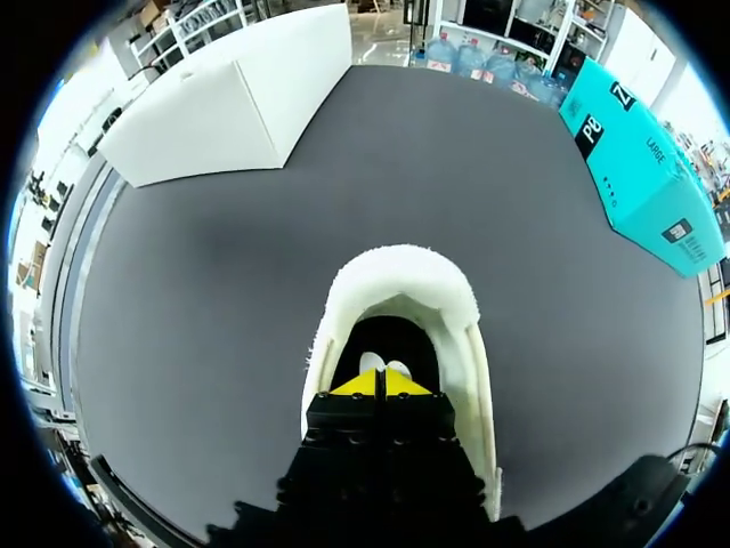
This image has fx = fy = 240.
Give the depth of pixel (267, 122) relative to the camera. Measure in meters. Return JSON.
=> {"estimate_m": 0.162}
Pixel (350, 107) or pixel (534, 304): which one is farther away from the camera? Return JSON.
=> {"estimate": "pixel (350, 107)"}
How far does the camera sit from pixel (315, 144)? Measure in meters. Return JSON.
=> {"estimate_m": 0.232}
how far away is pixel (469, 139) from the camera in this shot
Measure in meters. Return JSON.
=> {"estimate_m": 0.235}
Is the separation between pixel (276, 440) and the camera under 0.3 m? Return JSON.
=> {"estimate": true}
